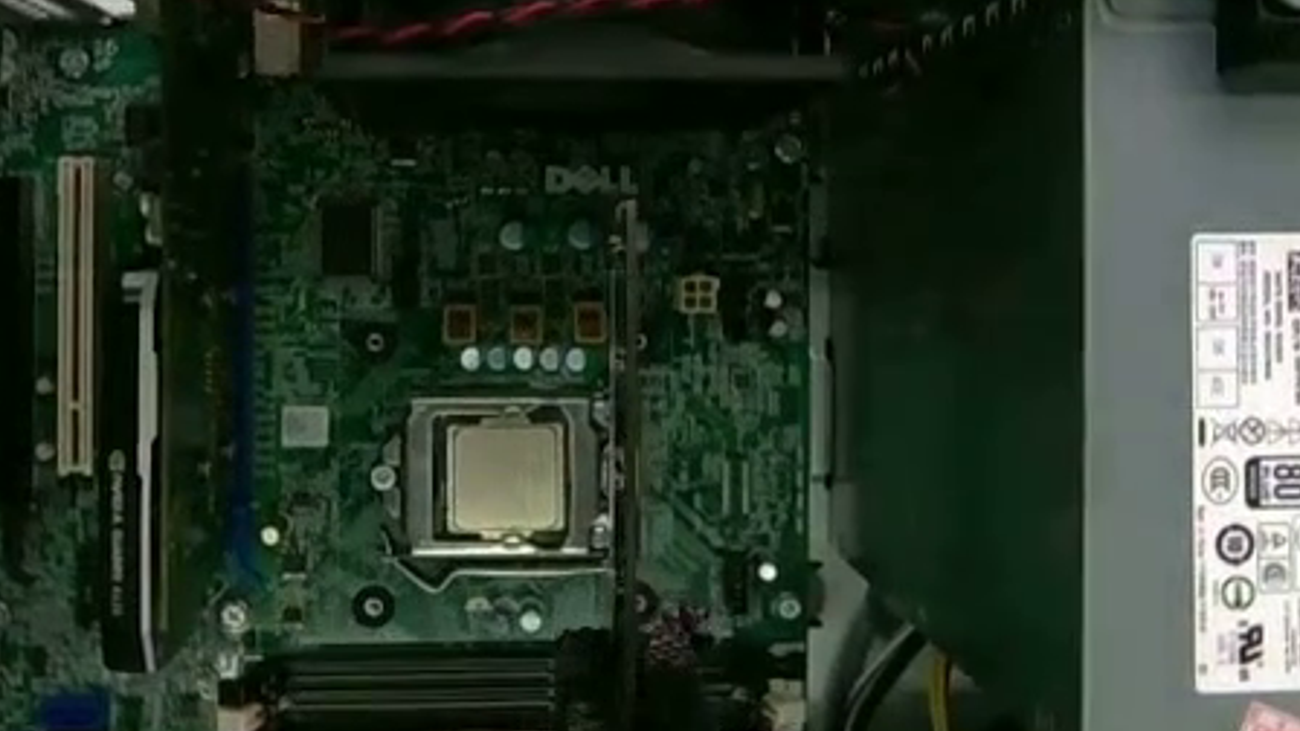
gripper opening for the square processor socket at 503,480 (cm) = 5.4
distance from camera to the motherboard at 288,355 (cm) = 32.6
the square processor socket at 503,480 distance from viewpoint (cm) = 32.3
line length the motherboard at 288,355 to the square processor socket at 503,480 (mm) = 70
